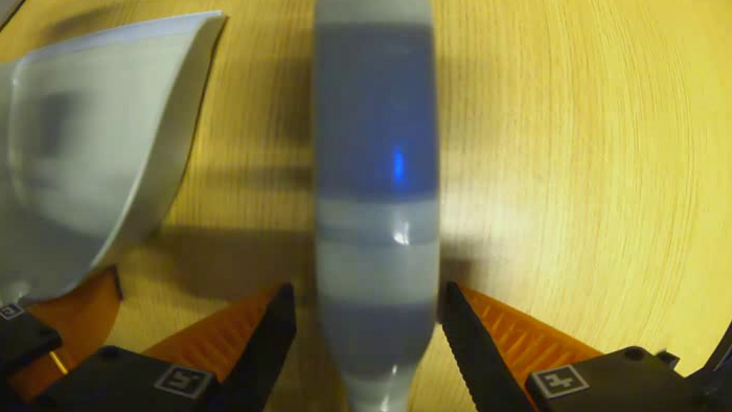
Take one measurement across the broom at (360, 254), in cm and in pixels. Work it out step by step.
Actual size: about 4.2 cm
Opposite edges: (315, 255), (438, 253)
Size in the image = sqrt((438 - 315)^2 + (255 - 253)^2) = 123 px
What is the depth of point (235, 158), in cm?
13.7
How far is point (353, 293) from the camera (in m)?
0.104
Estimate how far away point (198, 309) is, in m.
0.137
